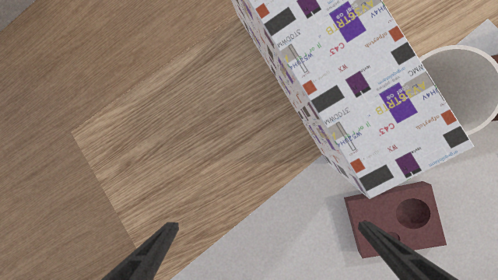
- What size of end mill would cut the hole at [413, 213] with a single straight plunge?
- 3.7 centimetres
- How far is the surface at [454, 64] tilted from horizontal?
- 87 degrees
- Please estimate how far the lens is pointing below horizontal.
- 80 degrees
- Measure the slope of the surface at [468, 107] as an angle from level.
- 87 degrees
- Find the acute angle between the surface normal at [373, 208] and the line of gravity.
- 0 degrees
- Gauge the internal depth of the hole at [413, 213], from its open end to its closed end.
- 1.5 centimetres
